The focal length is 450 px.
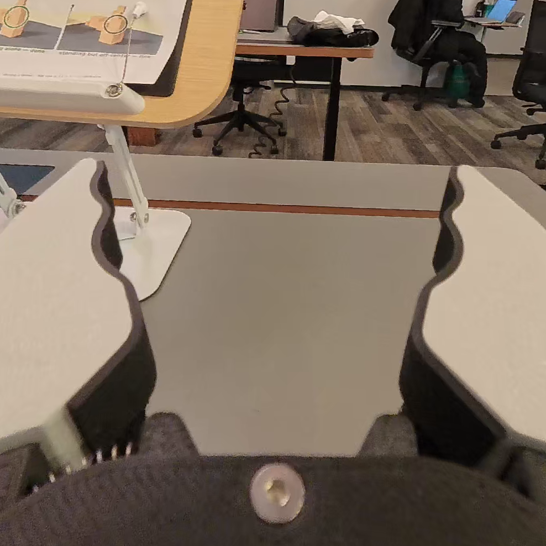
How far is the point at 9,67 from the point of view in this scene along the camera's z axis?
0.334 metres

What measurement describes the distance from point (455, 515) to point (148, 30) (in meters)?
0.378

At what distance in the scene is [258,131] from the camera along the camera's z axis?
310.5 cm

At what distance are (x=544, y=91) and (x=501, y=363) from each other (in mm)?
3359

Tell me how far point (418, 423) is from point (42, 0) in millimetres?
427

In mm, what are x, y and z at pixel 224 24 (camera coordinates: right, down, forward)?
(-39, -204, 331)

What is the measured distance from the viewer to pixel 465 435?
7.3cm

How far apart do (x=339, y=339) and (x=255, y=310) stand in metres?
0.075

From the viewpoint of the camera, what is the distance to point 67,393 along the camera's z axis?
0.069 meters

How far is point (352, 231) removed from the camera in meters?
0.498

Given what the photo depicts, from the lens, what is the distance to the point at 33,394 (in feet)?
0.227

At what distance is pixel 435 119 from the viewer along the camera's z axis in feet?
11.910

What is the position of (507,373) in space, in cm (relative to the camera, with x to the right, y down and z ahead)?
(3.6, 1.4, 7.2)

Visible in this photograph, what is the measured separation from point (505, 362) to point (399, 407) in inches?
10.20

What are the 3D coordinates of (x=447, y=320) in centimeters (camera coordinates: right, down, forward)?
(3.0, 0.7, 7.9)

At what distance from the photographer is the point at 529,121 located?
12.076 ft

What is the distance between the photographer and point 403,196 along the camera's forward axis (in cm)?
57.7
